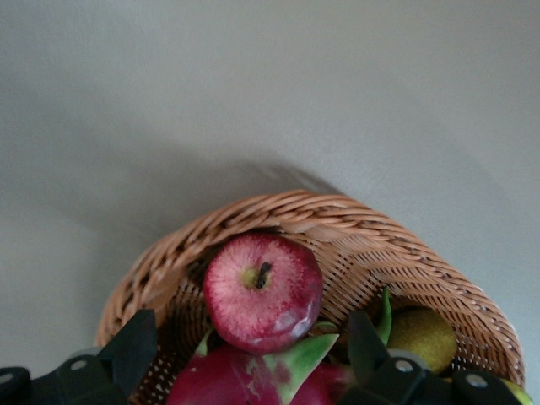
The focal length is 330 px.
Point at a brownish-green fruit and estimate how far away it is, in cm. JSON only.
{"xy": [420, 332], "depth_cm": 26.5}
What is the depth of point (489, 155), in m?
0.277
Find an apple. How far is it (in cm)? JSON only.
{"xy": [263, 278], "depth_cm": 18.3}
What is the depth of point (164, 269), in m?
0.177
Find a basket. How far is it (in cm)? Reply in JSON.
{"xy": [364, 252], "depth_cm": 25.6}
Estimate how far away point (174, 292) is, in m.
0.233
